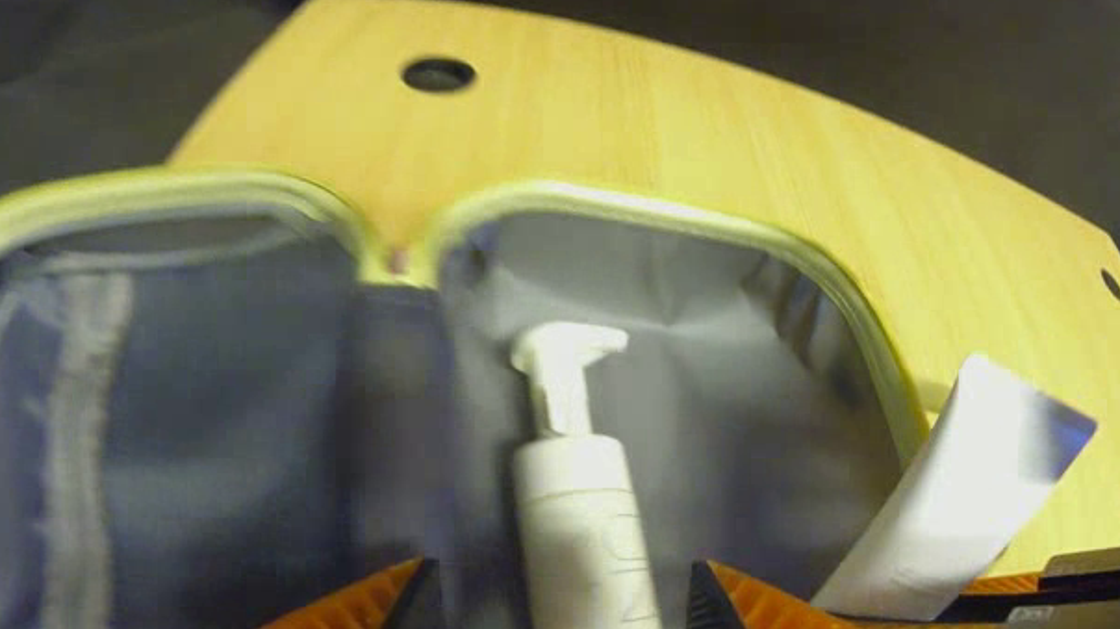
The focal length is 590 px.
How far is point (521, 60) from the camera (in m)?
0.411
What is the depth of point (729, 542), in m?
0.239
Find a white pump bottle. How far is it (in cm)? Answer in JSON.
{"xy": [585, 572], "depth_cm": 19.2}
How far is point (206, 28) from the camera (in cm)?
41.7
